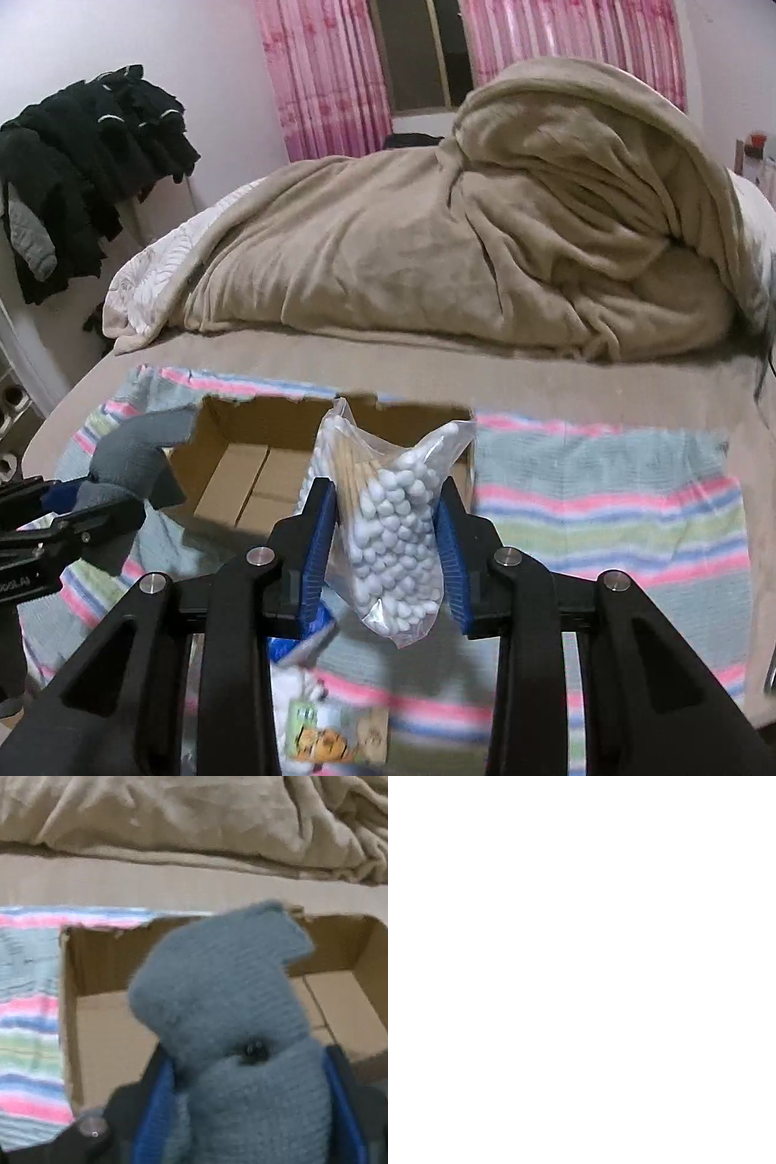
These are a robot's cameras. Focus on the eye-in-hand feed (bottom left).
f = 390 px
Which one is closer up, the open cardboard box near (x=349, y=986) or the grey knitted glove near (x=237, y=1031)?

the grey knitted glove

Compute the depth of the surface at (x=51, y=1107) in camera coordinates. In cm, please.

22.7 centimeters

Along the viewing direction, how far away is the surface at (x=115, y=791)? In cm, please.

41.3 centimeters

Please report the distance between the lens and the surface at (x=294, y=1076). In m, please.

0.097 meters

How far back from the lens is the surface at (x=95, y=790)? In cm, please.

40.7 centimeters

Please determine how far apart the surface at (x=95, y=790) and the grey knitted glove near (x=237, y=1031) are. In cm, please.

40.0 centimeters

